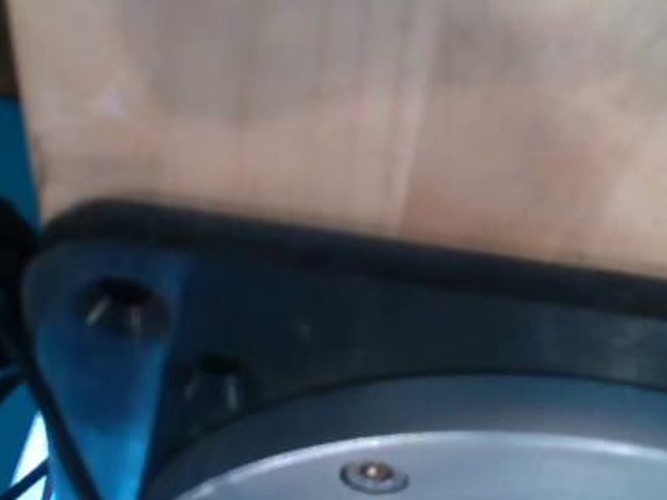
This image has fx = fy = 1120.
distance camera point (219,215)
Roughly 133 mm
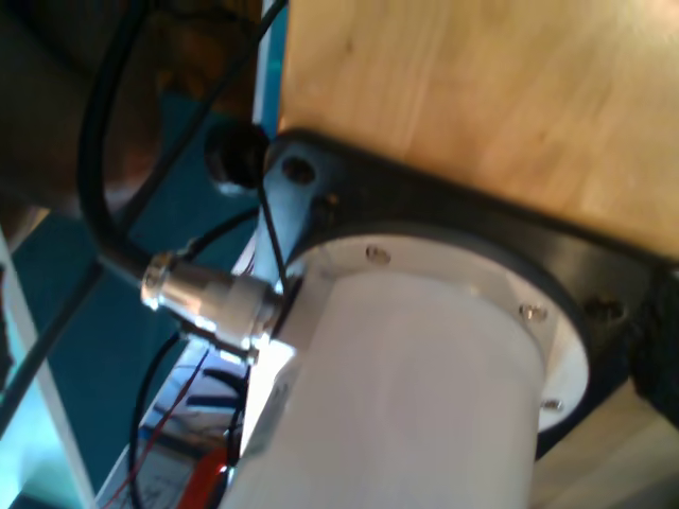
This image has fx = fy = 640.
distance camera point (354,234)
Roughly 214 mm
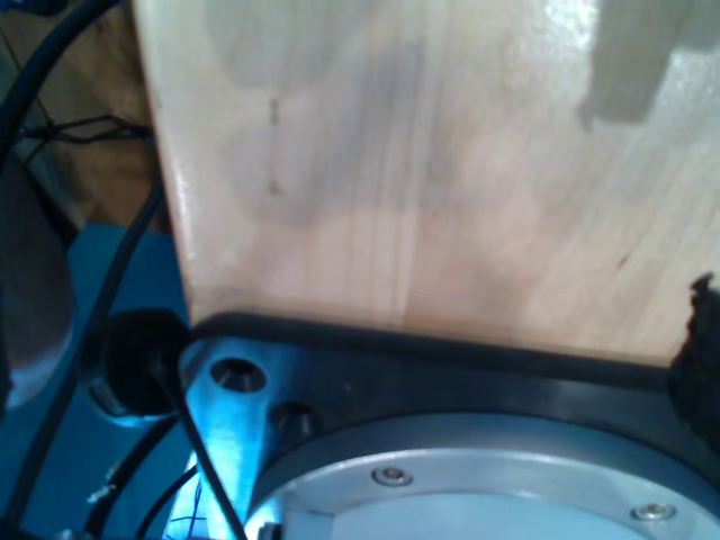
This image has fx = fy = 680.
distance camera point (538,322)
Roughly 129 mm
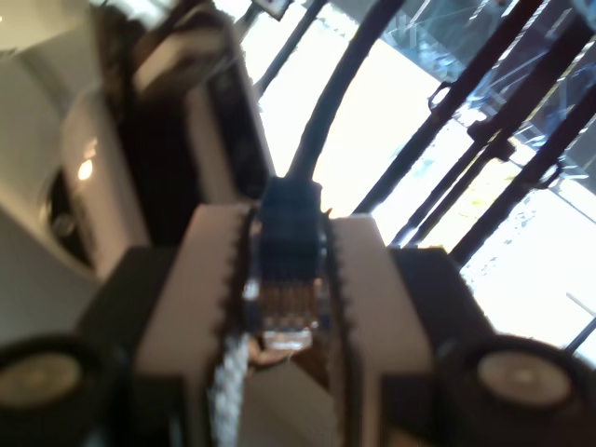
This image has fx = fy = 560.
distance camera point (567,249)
Roughly 2932 mm
